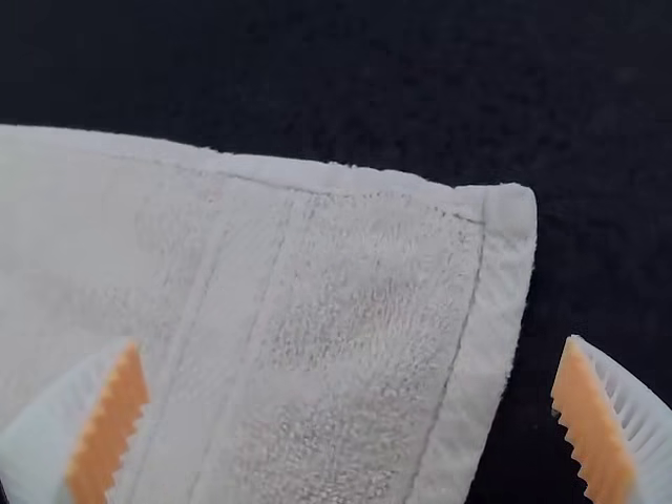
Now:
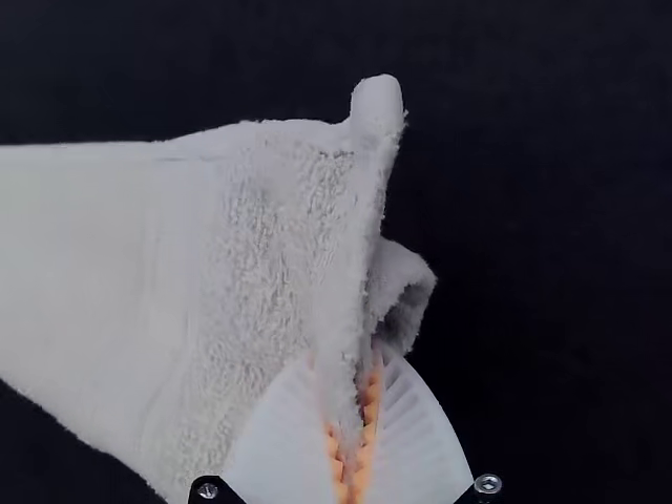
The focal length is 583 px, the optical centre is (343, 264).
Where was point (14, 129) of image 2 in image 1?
out of view
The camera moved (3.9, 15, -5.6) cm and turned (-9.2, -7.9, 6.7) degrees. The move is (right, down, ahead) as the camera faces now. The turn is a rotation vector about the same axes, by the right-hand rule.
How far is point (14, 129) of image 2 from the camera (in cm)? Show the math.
Match in image 1: out of view, so can't triangulate
Depth ~ 26.6 cm
